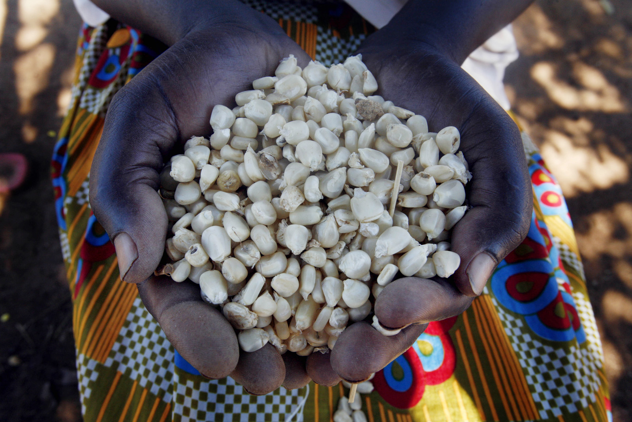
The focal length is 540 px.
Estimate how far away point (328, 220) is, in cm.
21.7
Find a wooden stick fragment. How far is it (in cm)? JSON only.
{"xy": [396, 186], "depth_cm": 21.6}
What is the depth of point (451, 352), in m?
0.273
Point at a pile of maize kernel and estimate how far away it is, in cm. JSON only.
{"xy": [311, 204], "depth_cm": 22.7}
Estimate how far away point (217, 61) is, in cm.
25.0
